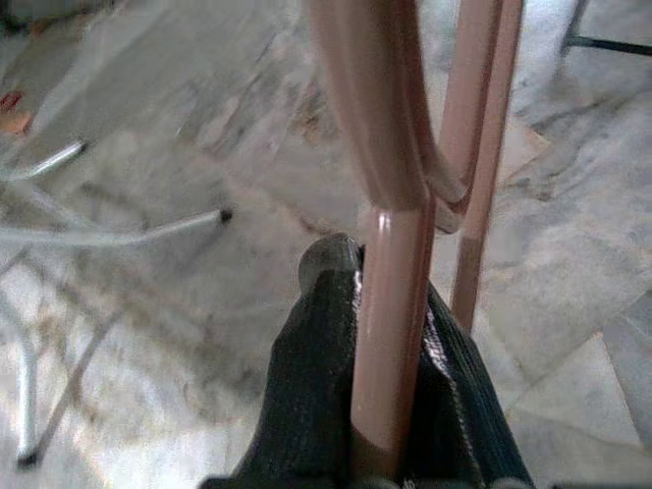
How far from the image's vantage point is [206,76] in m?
1.141

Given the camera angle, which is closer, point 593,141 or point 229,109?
point 593,141

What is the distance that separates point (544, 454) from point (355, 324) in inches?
27.02

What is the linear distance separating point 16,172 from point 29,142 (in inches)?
4.23

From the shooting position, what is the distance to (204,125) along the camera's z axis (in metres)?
1.051

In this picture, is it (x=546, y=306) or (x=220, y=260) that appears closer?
(x=546, y=306)

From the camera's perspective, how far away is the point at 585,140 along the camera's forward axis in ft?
2.672

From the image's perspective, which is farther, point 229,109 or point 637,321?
point 229,109

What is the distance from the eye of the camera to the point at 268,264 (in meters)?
0.843

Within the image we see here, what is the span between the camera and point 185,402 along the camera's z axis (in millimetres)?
750

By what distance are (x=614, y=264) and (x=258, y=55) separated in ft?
3.193

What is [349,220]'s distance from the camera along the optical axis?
84.7 cm

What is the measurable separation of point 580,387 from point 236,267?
634 millimetres

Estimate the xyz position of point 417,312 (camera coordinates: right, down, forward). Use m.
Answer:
(0.013, 0.010, 0.058)

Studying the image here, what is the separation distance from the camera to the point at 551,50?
0.930 metres

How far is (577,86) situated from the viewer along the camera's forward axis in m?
0.874

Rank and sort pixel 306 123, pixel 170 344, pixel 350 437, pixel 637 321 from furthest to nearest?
pixel 306 123, pixel 170 344, pixel 637 321, pixel 350 437

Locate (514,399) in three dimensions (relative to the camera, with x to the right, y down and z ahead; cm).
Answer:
(29.0, 24.2, 63.8)

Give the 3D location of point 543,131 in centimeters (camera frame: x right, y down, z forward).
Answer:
(44.1, -22.5, 84.1)

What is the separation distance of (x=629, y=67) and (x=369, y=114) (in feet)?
3.551

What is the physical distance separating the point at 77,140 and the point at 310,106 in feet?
2.159

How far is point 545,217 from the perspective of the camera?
0.757m

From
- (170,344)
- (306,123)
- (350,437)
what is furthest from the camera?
(306,123)
